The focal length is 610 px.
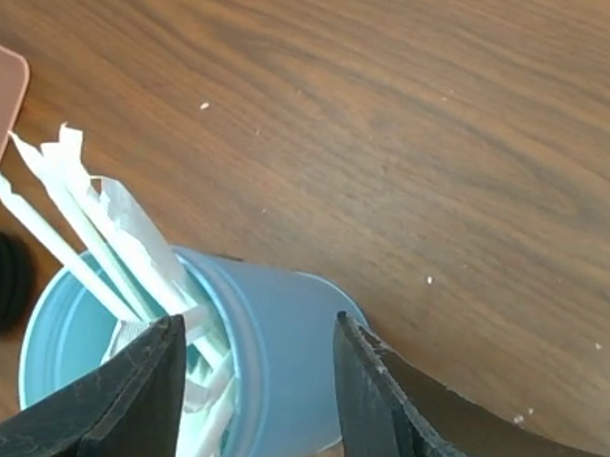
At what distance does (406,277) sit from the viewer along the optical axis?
1.133ft

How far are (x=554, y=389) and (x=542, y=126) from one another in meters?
0.135

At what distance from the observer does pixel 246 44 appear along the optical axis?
1.345 ft

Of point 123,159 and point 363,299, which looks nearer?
point 363,299

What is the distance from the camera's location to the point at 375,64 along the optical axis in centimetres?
37.2

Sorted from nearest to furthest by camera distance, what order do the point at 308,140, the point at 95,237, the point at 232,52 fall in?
the point at 95,237 < the point at 308,140 < the point at 232,52

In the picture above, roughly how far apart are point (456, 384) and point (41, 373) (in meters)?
0.207

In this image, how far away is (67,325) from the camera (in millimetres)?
255

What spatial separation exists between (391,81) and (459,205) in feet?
0.280

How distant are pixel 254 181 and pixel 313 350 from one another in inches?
6.33

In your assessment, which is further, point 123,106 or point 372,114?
point 123,106

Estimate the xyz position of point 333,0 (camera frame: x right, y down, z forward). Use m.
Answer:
(0.017, -0.142, 0.390)

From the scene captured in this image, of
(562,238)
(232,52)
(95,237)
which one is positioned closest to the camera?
(95,237)

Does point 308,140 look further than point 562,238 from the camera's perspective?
Yes

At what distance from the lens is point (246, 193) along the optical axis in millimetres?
392

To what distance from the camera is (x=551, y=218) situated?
12.67 inches

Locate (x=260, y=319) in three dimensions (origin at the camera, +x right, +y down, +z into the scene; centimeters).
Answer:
(-1.6, 3.3, 22.4)

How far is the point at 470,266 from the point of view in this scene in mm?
333

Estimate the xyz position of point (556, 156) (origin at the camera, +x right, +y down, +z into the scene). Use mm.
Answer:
(129, -37, 326)

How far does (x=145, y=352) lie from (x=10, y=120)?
1.443ft

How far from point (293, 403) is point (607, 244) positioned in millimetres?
180

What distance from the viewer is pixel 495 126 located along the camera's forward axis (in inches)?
13.38

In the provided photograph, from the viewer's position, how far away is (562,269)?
31.6 cm
